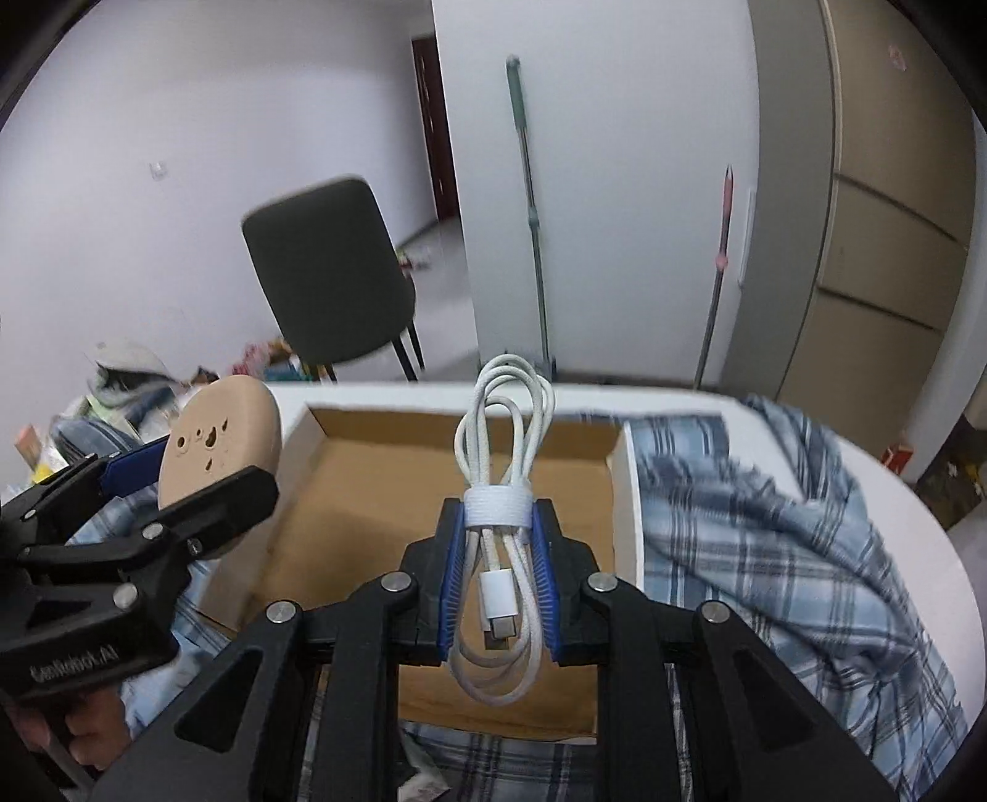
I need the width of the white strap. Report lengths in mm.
13 mm
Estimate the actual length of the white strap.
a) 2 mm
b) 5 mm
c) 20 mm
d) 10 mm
c)
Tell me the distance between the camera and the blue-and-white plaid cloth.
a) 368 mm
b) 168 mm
b)
